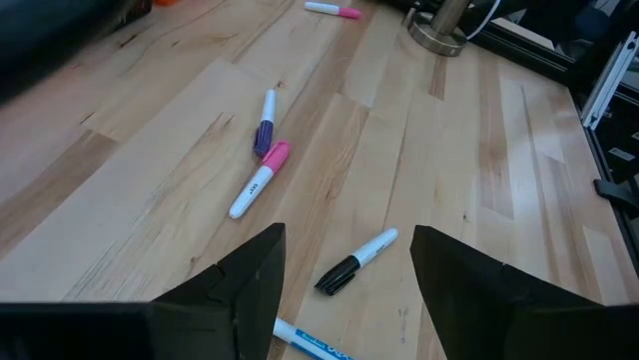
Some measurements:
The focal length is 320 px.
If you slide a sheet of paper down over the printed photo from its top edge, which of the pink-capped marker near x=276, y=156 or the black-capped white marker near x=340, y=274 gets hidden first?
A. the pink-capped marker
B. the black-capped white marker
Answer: A.
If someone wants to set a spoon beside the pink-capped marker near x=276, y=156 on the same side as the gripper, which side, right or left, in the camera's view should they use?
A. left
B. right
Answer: B.
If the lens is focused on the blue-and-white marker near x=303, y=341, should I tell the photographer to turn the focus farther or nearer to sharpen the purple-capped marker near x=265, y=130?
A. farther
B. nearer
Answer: A.
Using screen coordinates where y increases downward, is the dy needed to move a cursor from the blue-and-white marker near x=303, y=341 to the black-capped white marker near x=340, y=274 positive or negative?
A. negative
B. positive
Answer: A.
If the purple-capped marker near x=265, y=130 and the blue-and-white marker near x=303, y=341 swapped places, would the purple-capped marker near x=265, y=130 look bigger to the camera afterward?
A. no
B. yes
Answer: B.
